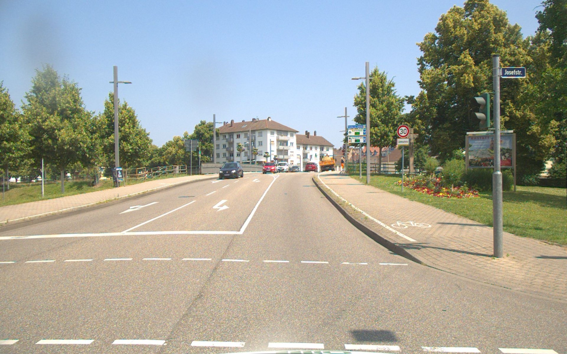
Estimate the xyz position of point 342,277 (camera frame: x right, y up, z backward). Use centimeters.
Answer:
(84, -152, -737)

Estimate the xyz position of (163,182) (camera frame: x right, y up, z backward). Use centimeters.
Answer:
(-939, -62, -3604)

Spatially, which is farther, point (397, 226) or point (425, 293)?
point (397, 226)

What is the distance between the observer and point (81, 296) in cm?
620

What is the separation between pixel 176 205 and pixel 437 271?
47.1 ft

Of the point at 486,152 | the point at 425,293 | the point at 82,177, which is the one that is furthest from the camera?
the point at 82,177

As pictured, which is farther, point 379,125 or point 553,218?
point 379,125

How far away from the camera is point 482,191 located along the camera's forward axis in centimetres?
2501

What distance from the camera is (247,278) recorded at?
23.6ft

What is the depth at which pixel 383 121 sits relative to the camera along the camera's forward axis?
42508 mm

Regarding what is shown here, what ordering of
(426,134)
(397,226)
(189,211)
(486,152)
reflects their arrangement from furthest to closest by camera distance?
(426,134) → (486,152) → (189,211) → (397,226)

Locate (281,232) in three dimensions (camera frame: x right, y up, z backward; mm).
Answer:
(-162, -1438, -12407)

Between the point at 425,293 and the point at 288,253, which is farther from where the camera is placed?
the point at 288,253

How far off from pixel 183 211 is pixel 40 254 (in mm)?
7833

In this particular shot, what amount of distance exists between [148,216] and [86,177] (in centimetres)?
4525

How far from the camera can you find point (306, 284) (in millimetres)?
6938

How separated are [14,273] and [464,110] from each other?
38.4 meters

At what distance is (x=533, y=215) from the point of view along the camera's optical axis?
1525 centimetres

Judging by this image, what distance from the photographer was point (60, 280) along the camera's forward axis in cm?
716

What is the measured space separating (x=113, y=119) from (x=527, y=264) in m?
35.4

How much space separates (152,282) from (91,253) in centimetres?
326

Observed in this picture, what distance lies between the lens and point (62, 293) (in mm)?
6380

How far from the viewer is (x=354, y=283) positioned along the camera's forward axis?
6.87 metres
